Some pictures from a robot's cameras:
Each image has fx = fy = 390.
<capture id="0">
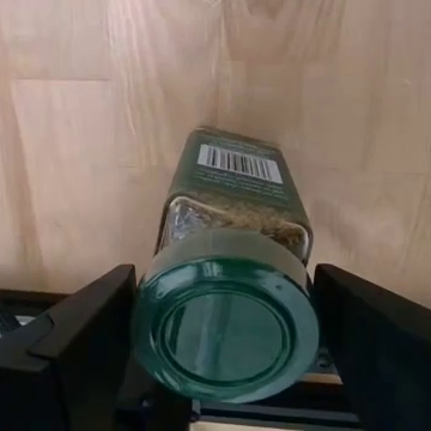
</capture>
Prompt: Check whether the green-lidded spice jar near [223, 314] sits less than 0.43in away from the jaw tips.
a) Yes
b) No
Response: b

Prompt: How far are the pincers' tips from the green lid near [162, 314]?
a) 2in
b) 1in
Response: b

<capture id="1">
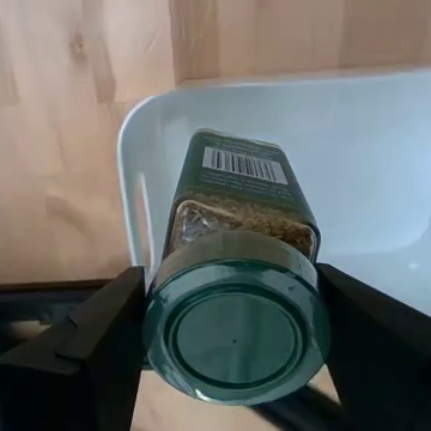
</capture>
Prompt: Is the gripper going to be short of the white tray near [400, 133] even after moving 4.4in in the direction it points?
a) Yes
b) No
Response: a

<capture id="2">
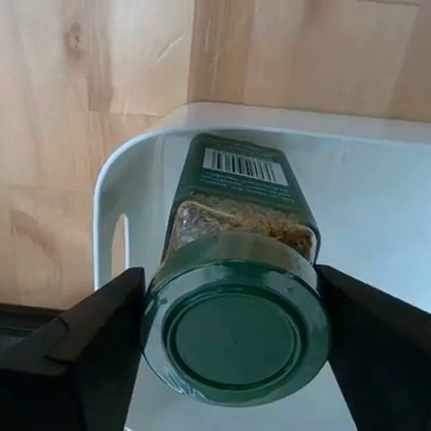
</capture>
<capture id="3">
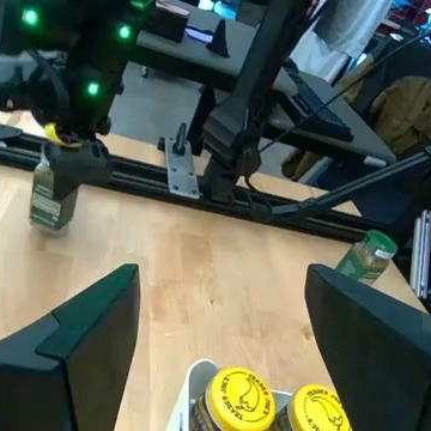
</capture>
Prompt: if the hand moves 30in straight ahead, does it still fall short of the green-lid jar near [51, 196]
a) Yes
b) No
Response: b

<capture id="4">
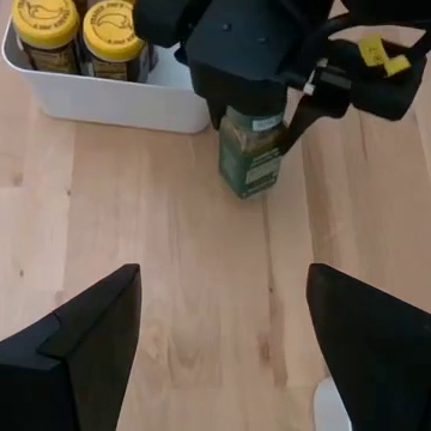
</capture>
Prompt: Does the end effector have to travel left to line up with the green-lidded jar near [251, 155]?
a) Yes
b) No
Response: b

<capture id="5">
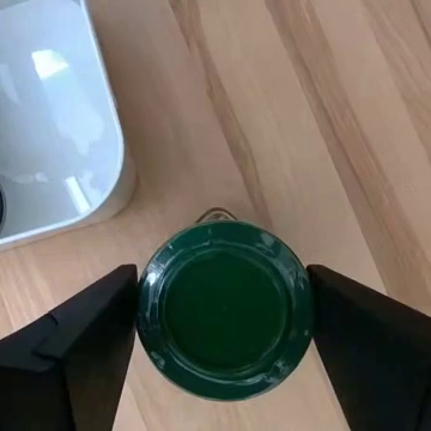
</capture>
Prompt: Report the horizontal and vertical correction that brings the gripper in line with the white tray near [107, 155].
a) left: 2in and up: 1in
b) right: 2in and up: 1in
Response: a

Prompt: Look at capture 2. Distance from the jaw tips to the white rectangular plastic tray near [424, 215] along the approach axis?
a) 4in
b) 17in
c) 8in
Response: a

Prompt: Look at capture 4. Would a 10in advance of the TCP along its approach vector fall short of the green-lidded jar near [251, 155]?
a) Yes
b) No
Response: b

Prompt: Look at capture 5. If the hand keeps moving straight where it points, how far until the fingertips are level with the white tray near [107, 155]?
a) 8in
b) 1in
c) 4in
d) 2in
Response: c

